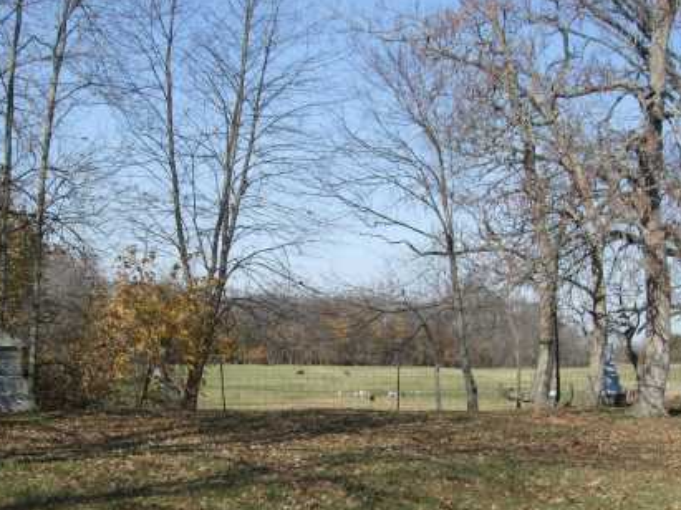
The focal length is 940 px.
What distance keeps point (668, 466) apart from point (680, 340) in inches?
1115

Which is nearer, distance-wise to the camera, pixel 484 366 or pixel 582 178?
pixel 582 178

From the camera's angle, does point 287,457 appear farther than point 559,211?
No

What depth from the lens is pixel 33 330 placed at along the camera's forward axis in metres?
15.5

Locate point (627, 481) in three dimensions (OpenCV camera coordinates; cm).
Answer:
(320, 253, 1032)

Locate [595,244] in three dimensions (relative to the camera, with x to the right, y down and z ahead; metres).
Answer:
(4.17, -0.17, 15.21)

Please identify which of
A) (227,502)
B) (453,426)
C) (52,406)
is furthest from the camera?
(52,406)

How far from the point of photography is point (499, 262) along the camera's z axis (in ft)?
52.9

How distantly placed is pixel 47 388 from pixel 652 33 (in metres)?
12.4

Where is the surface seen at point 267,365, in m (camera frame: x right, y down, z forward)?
(-2.39, 3.62, 30.78)

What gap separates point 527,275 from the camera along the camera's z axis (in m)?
15.7

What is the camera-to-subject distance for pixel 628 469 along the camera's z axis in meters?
11.0

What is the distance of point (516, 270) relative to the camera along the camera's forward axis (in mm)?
15806

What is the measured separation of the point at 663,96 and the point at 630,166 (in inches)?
72.9

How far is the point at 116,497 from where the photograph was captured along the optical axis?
819cm

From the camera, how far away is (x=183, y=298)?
18979mm

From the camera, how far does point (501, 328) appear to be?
30411 millimetres

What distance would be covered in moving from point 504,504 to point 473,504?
1.14ft

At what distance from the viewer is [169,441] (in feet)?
36.6

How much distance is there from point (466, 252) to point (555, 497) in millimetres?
8672

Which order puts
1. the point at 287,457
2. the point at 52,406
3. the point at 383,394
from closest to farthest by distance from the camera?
the point at 287,457 < the point at 52,406 < the point at 383,394

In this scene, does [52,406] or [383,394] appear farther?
[383,394]

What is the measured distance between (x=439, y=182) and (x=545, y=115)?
698cm
